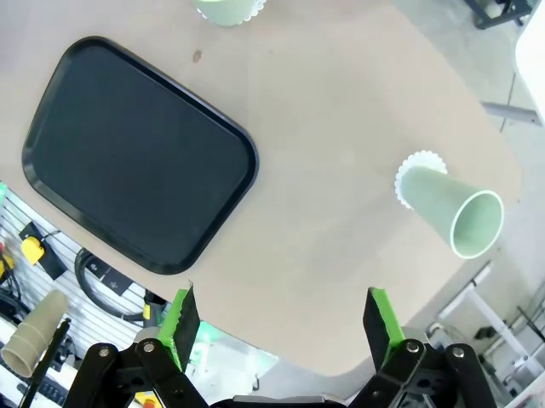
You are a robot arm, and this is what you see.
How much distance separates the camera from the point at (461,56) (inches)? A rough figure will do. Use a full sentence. The point at (461,56) is at a depth of 47 in.
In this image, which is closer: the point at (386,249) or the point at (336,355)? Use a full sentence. Between the point at (386,249) and the point at (336,355), the one that comes first in depth is the point at (386,249).
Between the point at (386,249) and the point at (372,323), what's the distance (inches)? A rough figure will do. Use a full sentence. A straight line from the point at (386,249) to the point at (372,323) would be 16 in long.
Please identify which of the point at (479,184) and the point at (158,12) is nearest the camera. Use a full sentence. Of the point at (479,184) and the point at (158,12), the camera is closer to the point at (158,12).
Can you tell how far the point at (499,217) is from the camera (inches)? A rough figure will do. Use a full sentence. In this image, the depth of the point at (499,217) is roughly 12 in.
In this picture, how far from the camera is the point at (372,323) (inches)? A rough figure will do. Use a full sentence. In camera coordinates, the point at (372,323) has a depth of 5 in.
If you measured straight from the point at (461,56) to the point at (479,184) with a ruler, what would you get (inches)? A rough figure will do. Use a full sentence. In the real scene, the point at (461,56) and the point at (479,184) are separated by 47 in, point to point.
